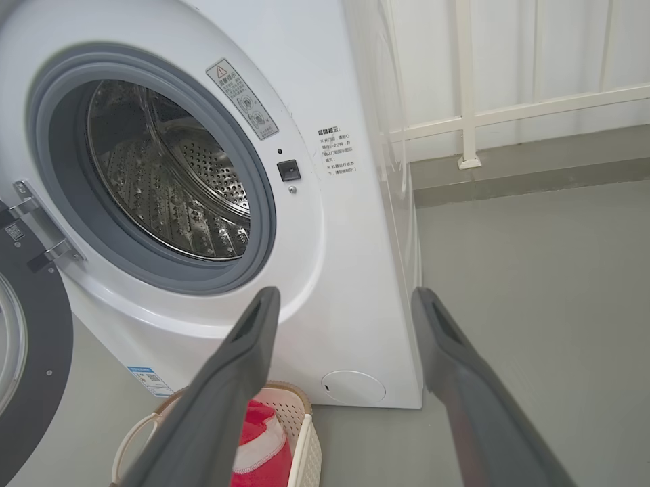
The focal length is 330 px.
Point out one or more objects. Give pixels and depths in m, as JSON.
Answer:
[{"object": "white railing", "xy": [464, 87], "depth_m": 0.926}]

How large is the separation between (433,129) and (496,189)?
271mm

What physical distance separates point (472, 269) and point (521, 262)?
4.30 inches

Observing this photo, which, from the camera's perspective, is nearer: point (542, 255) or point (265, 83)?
point (265, 83)

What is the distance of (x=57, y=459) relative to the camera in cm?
65.5

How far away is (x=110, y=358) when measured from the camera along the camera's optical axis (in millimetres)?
886

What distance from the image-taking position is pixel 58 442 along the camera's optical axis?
69.4 cm

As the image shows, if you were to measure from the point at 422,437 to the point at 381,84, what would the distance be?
0.497 meters

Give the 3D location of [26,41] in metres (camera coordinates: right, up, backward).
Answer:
(-0.299, 0.202, -0.323)

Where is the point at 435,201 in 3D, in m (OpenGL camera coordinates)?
(0.359, 0.137, -1.065)

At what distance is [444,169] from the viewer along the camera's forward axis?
109.1 cm

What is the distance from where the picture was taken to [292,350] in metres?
0.489

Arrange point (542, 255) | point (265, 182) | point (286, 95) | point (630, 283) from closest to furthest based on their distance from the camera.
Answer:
1. point (286, 95)
2. point (265, 182)
3. point (630, 283)
4. point (542, 255)

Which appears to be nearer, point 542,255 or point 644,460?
point 644,460

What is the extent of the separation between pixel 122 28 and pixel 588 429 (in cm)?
72.8

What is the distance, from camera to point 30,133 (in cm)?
38.5

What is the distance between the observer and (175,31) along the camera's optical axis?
0.288m

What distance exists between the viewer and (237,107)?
0.318 m
